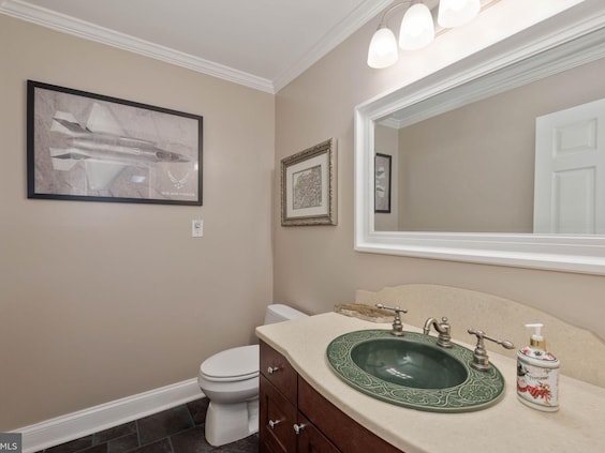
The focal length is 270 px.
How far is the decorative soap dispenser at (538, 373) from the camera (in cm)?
66.5
